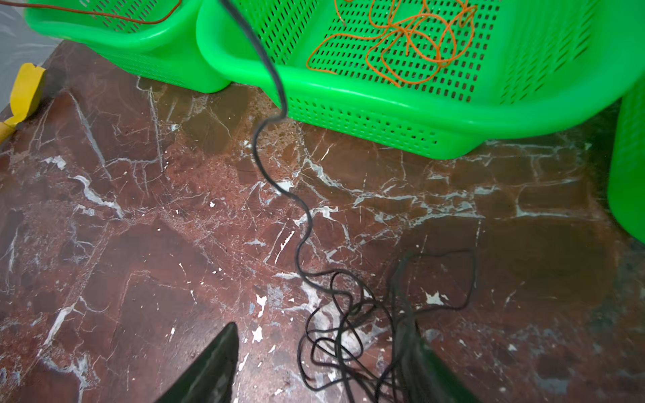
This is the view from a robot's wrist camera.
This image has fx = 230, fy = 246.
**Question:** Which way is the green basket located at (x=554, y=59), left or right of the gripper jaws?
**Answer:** right

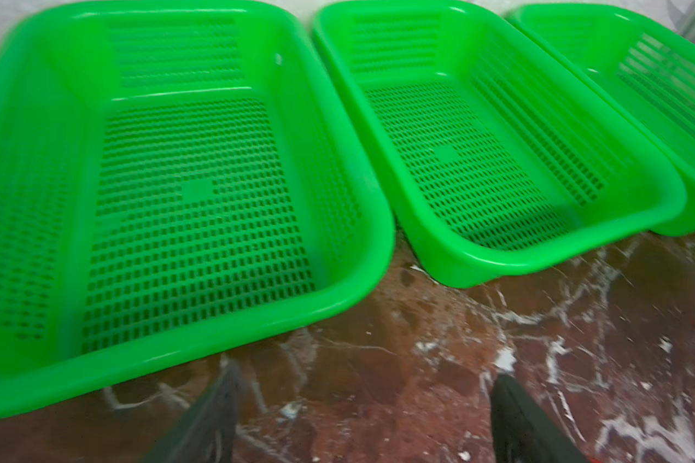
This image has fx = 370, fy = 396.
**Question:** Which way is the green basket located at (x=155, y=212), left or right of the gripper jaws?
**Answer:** left

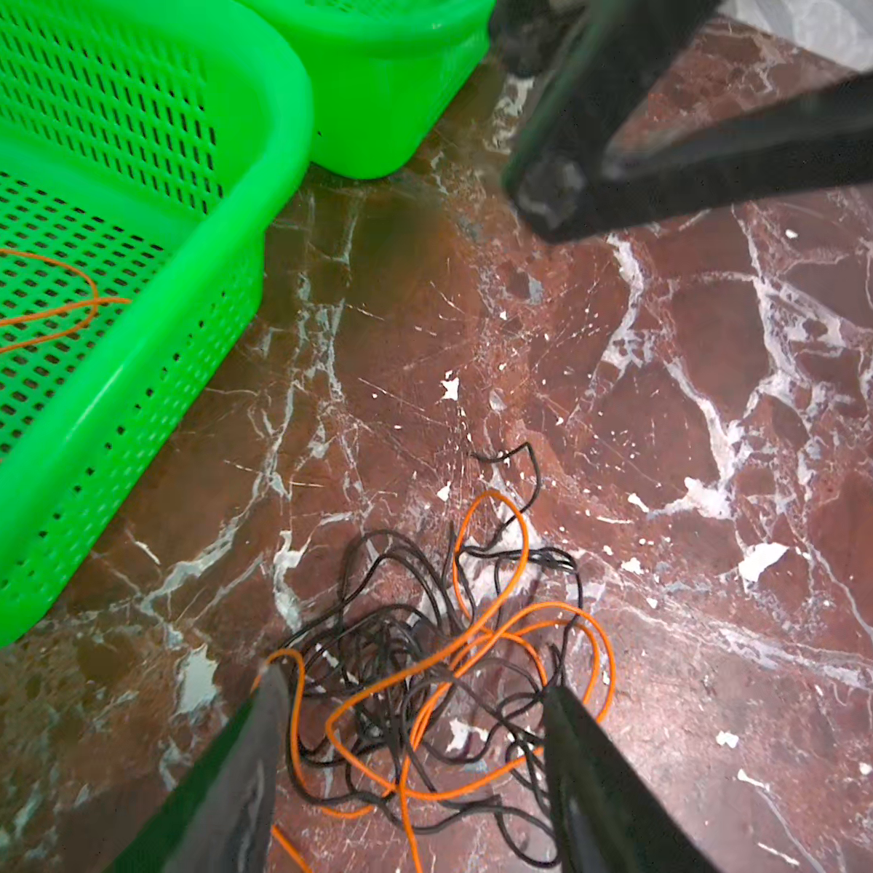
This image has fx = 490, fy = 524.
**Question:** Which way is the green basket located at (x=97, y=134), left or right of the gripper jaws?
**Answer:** left

